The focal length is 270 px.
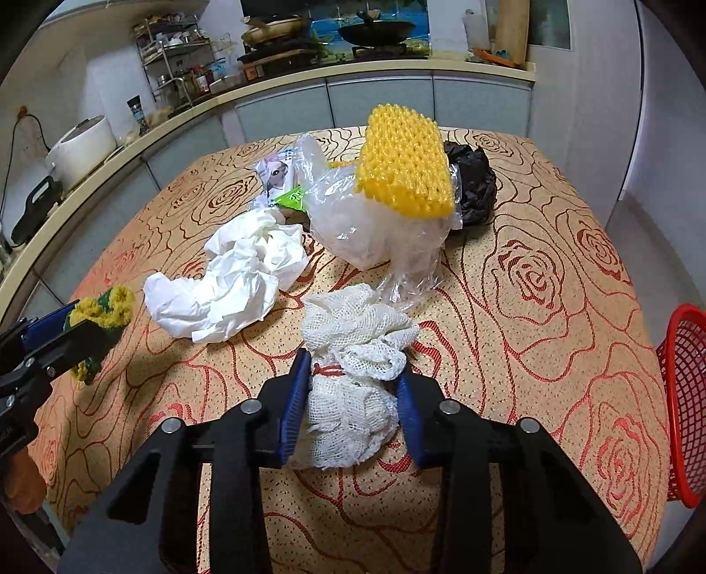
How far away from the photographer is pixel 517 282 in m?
0.154

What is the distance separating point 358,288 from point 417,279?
44mm

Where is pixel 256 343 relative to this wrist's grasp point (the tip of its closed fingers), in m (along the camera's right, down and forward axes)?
(-0.058, -0.004, 0.026)

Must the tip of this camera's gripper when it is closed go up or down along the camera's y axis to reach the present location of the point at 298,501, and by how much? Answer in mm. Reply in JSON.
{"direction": "down", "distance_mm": 60}

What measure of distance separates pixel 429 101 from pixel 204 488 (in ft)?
3.443

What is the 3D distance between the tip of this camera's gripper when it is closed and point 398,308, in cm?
4.2

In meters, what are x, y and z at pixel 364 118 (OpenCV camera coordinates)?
(0.049, -0.604, 0.825)

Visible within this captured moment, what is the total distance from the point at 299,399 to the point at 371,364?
3.0 cm

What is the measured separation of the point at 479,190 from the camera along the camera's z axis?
6.17 inches

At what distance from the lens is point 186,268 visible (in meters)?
0.217

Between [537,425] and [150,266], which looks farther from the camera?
[150,266]

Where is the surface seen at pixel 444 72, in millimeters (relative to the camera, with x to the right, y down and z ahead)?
(313, -729, 651)

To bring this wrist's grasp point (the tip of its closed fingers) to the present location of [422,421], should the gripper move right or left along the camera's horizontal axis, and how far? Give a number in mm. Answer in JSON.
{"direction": "right", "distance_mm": 21}

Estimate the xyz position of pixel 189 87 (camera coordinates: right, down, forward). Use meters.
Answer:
(-0.713, -0.897, 0.787)

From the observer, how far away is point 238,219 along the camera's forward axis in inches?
7.45

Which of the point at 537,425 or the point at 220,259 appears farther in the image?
the point at 220,259

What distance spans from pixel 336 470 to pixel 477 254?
6.27 inches

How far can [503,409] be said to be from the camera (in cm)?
10.8

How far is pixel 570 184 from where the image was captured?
22.5 cm

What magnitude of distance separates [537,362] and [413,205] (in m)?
0.107

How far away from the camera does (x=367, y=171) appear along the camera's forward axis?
0.113 metres

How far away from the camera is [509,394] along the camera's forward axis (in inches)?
4.40

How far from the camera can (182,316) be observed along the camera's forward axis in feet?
0.473

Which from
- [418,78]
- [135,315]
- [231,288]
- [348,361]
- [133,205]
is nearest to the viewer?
[348,361]

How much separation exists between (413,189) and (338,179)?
0.050m

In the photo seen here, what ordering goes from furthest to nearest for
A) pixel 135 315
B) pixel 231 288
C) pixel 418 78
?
1. pixel 418 78
2. pixel 135 315
3. pixel 231 288

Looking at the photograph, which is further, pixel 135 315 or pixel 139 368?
pixel 135 315
